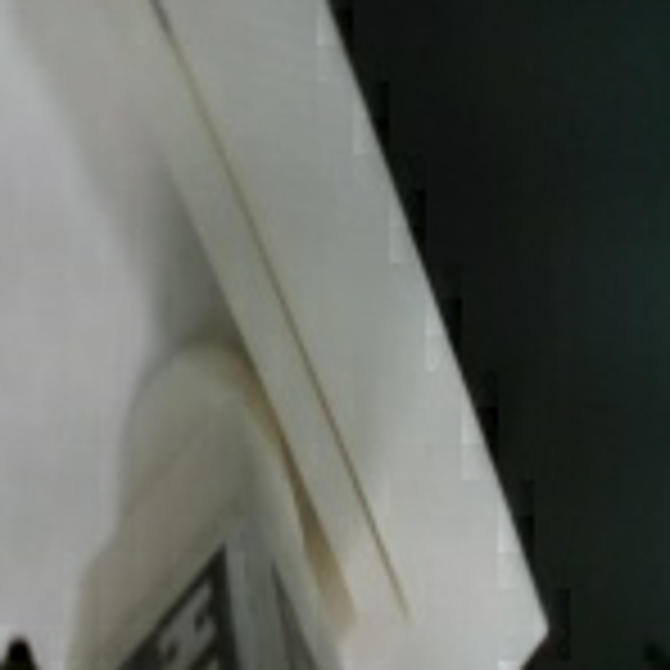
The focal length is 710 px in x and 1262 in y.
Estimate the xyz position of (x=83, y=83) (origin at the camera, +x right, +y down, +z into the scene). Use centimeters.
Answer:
(-4.6, -2.6, 12.7)

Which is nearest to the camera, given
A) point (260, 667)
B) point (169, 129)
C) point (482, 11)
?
point (260, 667)

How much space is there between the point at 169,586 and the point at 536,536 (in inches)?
3.90

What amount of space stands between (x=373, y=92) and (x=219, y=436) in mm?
52

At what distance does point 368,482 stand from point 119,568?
4.3 centimetres

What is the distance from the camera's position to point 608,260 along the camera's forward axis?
0.161 metres

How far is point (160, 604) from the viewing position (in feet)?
0.317

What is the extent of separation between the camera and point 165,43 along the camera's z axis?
0.106m

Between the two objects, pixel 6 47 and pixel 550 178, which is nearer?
pixel 6 47

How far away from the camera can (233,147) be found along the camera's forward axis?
0.364ft

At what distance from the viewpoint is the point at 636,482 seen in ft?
0.564

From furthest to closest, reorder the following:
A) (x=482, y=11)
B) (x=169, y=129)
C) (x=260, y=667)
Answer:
(x=482, y=11) → (x=169, y=129) → (x=260, y=667)

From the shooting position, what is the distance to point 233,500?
0.102m

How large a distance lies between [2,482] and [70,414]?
15 millimetres

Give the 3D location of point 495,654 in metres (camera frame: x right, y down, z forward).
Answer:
(0.030, 0.034, 0.137)

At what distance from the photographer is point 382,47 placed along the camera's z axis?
0.464 ft

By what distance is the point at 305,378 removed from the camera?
0.120 m

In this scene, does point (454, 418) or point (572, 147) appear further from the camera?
point (572, 147)

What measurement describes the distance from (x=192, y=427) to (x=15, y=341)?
0.038 meters

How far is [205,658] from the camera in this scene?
84mm

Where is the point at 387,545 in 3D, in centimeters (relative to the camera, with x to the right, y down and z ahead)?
(0.9, 2.1, 12.8)

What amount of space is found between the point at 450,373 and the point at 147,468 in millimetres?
55

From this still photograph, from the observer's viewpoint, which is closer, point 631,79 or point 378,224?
point 378,224
